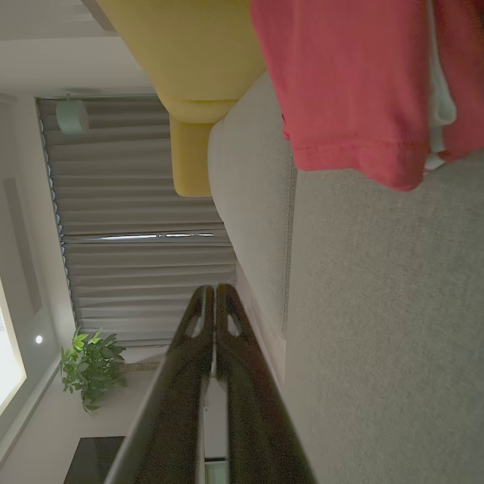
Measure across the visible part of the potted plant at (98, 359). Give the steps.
Physical size ~ 73.4 cm
Edge pixels: (63, 387), (118, 345)
Size in pixels = sqrt((118 - 63)**2 + (387 - 345)**2) = 69 px
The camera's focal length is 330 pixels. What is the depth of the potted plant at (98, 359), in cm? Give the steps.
Depth = focal length * physical size / size in pixels = 330 * 73.4 / 69 = 351.0 cm
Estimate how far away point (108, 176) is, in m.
3.555
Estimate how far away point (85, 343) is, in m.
3.571
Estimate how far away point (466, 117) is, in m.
0.117
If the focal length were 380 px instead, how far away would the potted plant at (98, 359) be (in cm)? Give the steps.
Depth = focal length * physical size / size in pixels = 380 * 73.4 / 69 = 404.2 cm
